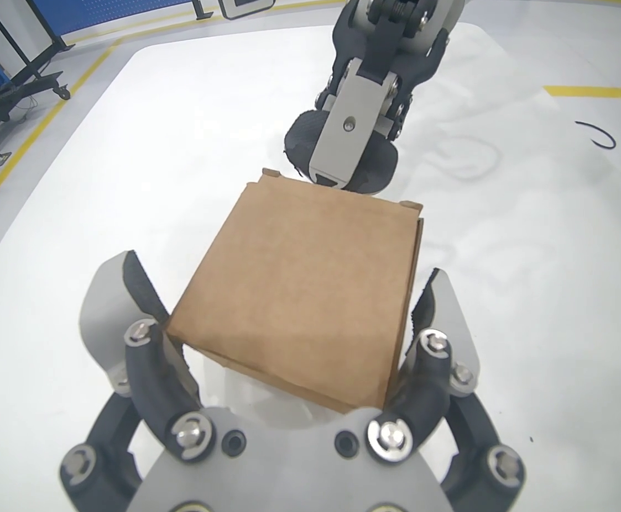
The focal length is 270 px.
Input: Range to the spot at pixel x=565, y=356? Use cm. Just the number.
Output: 15.7
Input: Estimate, in the real 3D scene, the distance from the carton at pixel x=309, y=294 to the spot at pixel x=193, y=470. Use cm. Just the number.
Output: 5.9
Input: distance camera the spot at pixel x=569, y=401
Use cm. Just the number.
Output: 14.3
Input: Which one is closer up, the spot at pixel x=502, y=84 or the carton at pixel x=309, y=294?
Output: carton at pixel x=309, y=294
Input: I want to know how far the spot at pixel x=460, y=316 is from the camera. Use cm. Just the number.
Output: 9.6
Input: What distance separates the spot at pixel x=524, y=35 from the camera? Use cm. Just the number.
Output: 165.8
Input: Distance from camera: which is greater, the spot at pixel x=366, y=372 or the spot at pixel x=193, y=470?
Output: spot at pixel x=366, y=372
